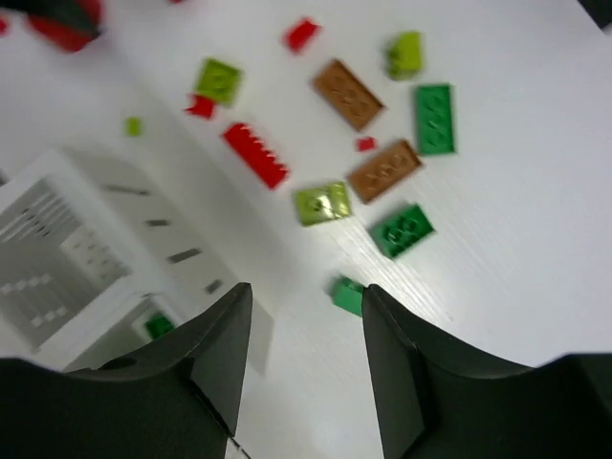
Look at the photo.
Q1. Quick one: the small dark green brick at (349, 295) nearer the lens than the spot at (171, 358)?
A1. nope

Q2. Which one is closer up, the spot at (188, 307) or the spot at (563, 301)?
A2. the spot at (188, 307)

Q3. For this image, determine the depth of the spot at (20, 47).
A3. approximately 0.334 m

Q4. Range to the spot at (468, 130)?
A4. approximately 0.353 m

Q5. how far away is the spot at (289, 267) from the small dark green brick at (349, 295)
A5. approximately 0.064 m

Q6. Tell me how far into the scene the spot at (495, 280) sits, measured from the camera.
A6. approximately 0.363 m

Q7. What is the distance between the camera and the spot at (289, 267)?
A7. approximately 0.355 m

